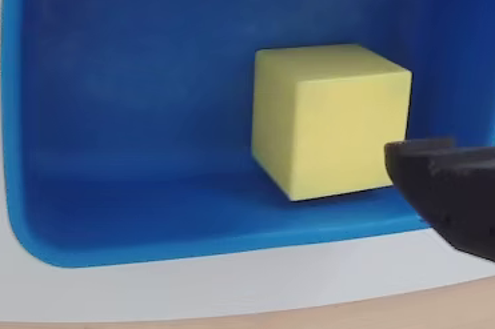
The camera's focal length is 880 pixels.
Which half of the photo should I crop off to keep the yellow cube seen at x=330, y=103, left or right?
Left
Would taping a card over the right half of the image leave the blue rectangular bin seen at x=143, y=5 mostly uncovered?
Yes
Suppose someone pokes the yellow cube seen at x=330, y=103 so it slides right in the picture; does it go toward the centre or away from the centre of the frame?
Away from the centre
